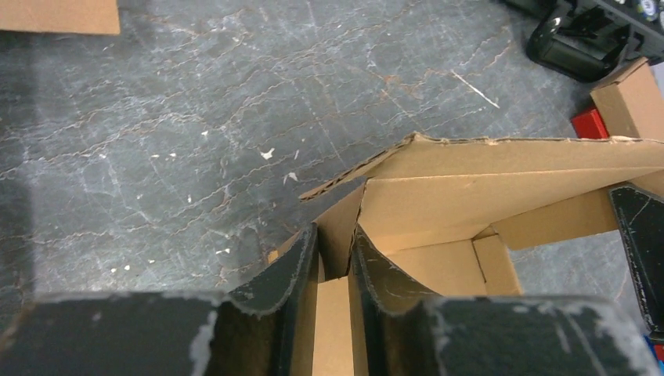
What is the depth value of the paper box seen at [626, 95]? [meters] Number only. 0.362
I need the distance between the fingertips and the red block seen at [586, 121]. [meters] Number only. 0.390
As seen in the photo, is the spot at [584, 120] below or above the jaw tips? above
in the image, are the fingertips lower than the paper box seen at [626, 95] yes
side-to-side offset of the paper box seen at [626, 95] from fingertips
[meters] right by 0.316
